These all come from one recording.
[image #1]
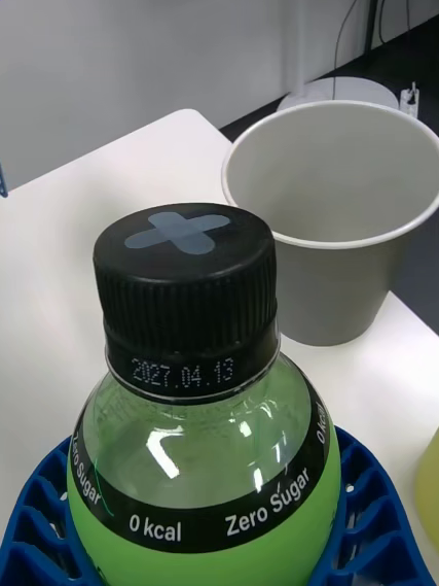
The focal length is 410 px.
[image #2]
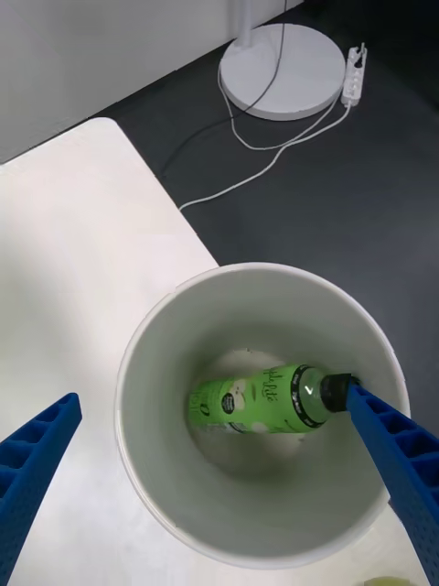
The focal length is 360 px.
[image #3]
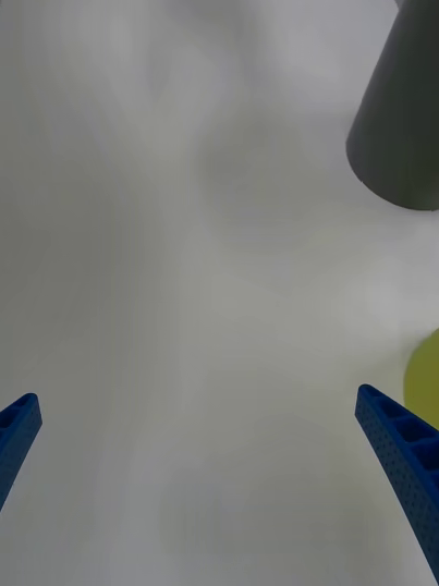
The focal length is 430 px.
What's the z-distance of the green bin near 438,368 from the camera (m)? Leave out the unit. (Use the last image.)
0.363

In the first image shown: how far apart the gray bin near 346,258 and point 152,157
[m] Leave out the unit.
0.588

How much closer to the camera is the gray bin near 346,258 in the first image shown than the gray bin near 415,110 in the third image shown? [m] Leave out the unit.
0.056

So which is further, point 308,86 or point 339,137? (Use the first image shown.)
point 308,86

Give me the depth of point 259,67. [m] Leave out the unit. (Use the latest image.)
0.580

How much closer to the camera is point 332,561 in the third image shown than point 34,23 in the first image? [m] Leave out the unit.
0.999

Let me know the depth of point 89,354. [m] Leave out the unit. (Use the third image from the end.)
0.576

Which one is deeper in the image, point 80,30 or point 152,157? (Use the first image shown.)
point 80,30

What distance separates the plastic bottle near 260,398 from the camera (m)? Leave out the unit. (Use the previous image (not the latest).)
0.326

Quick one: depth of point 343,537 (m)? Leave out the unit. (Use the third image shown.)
0.355

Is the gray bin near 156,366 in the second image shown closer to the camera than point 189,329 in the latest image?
yes

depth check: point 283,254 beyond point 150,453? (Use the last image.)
yes

